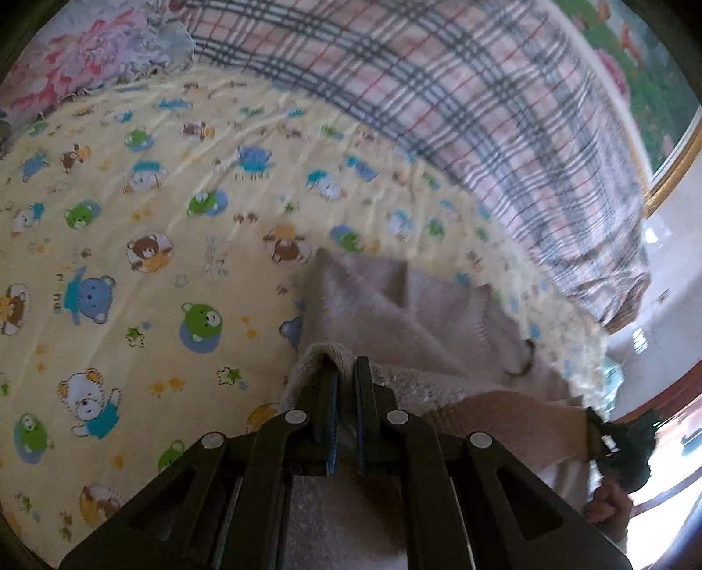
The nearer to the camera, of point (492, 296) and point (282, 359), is point (282, 359).
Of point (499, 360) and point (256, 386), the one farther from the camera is point (499, 360).
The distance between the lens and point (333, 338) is fifteen centimetres.
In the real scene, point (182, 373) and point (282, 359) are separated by five centimetres, point to point.
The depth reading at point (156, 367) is ten centimetres.
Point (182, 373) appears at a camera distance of ten centimetres.
